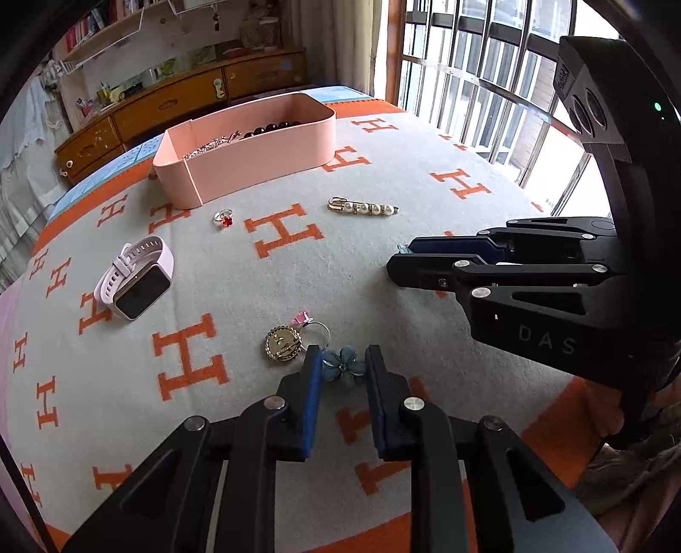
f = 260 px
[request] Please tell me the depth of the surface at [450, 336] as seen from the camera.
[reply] 13.6 cm
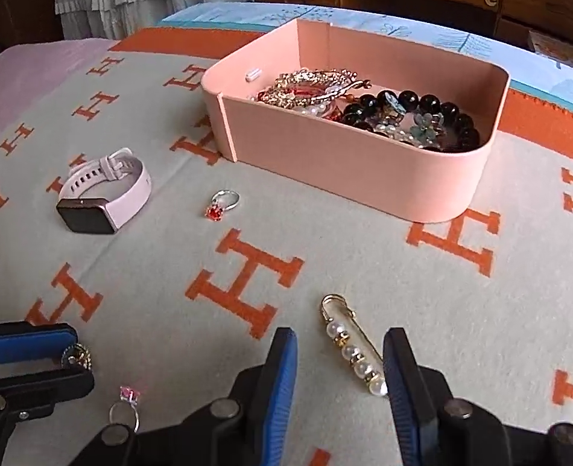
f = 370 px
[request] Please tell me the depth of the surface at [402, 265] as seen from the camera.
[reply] 16.7 cm
